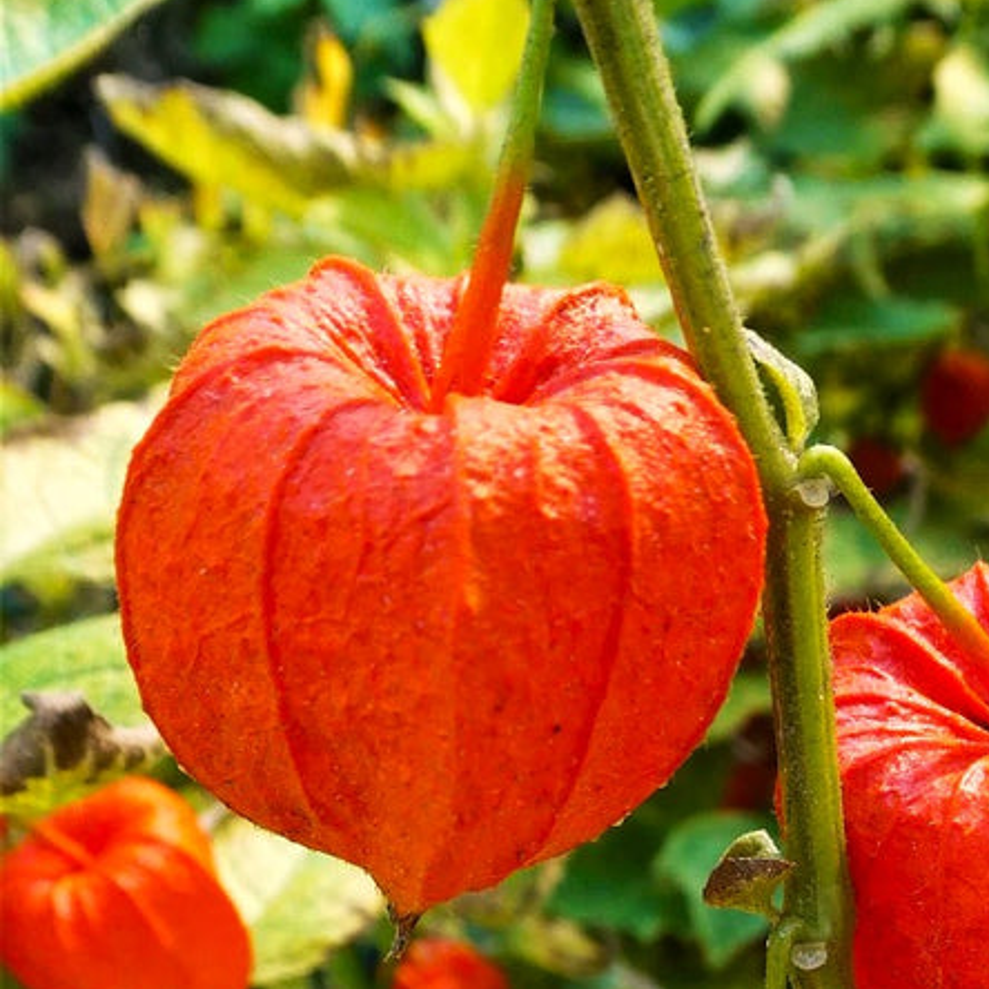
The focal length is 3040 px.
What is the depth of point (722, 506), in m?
0.219
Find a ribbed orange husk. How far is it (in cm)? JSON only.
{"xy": [437, 573], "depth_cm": 20.9}
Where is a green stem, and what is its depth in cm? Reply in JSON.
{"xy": [943, 602], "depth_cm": 24.9}
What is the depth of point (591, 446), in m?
0.214
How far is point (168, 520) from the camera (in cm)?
21.8
